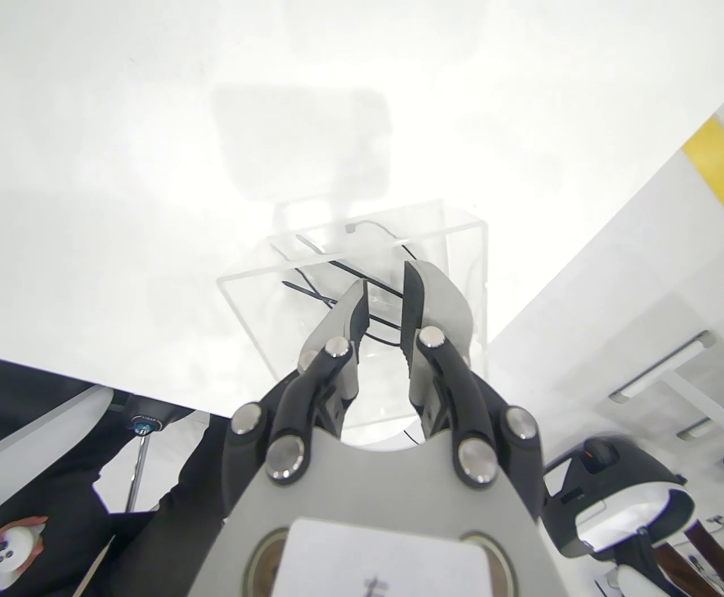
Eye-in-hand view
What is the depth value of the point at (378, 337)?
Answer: Around 158 millimetres.
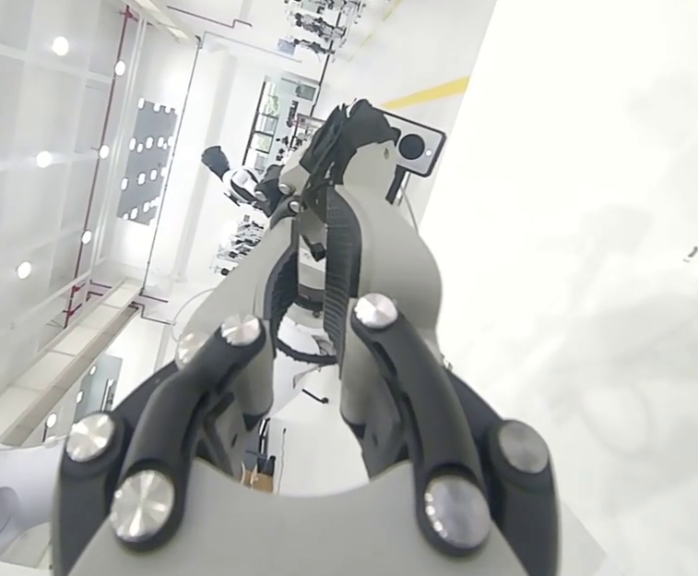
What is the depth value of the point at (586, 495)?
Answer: Around 351 millimetres.
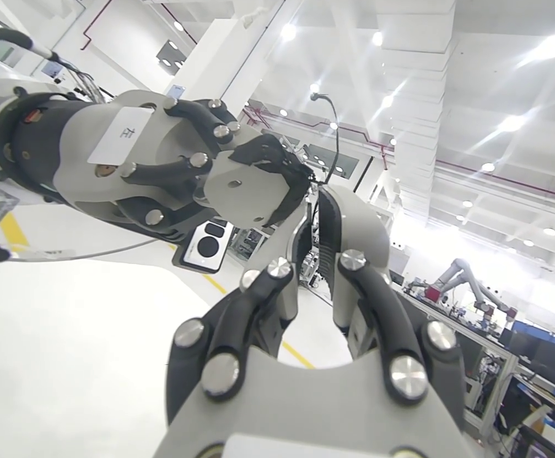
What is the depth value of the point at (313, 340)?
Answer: Around 2745 millimetres.
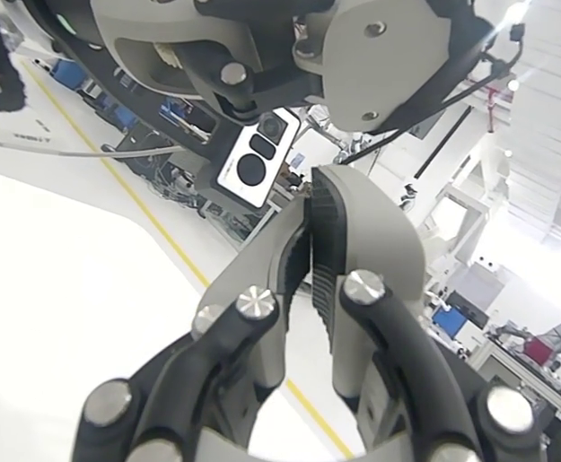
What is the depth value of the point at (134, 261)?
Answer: Around 722 millimetres.
